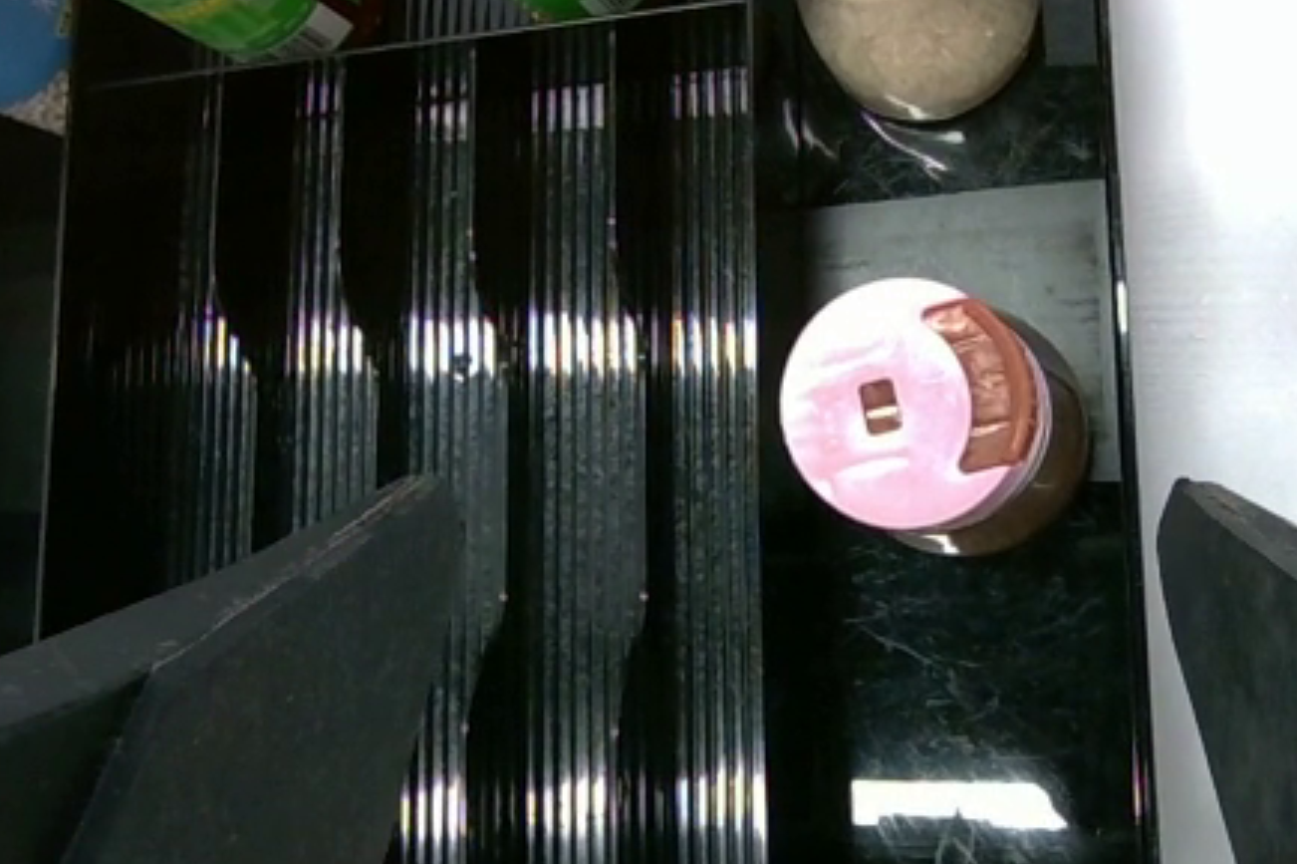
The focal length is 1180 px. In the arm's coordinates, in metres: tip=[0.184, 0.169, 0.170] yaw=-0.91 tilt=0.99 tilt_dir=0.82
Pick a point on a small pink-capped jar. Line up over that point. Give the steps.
Small pink-capped jar: at (927, 414)
Spot straight below the gripper: (895, 499)
Gap right in the image ≈ 0.007 m
Gap up in the image ≈ 0.015 m
Image right, in the arm's axes = (cos(yaw), sin(yaw)) = (cos(-0.91), sin(-0.91)) = (0.614, -0.790)
Image up, in the arm's axes = (-sin(yaw), cos(yaw)) = (0.790, 0.614)
Move = gap right × image right + gap up × image up = 0.007 × (0.614, -0.790) + 0.015 × (0.790, 0.614) = (0.016, 0.004) m
New position = tip + move = (0.184, 0.169) + (0.016, 0.004) = (0.200, 0.173) m
Distance to move = √(0.016² + 0.004²) = 0.016 m
Already lined up (within 0.02 m)? 0.016 < 0.02, so yes
